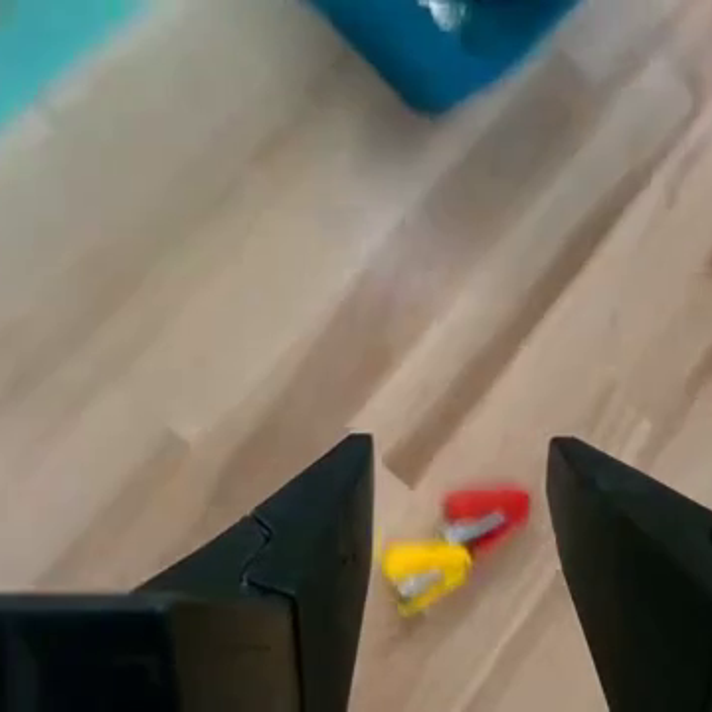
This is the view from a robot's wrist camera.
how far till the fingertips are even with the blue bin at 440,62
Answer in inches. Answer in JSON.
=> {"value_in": 7.7}
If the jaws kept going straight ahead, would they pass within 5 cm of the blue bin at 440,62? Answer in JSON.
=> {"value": false}
